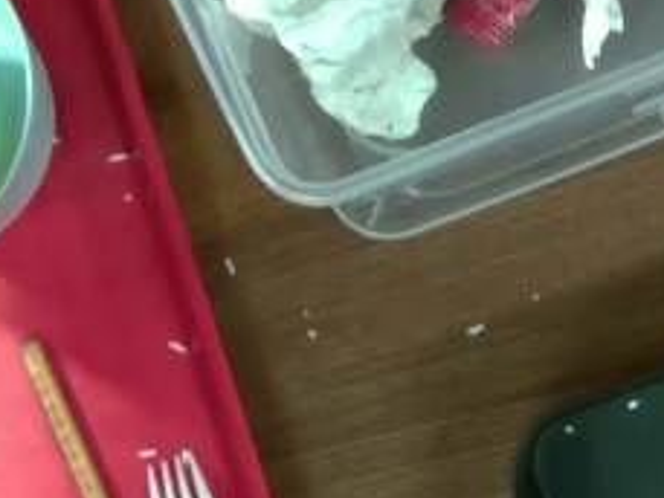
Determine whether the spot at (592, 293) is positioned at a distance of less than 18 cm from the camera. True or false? false
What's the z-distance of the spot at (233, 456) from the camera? ~33.1 cm
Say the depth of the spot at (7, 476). ~34.4 cm
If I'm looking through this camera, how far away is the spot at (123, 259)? ~34.4 cm
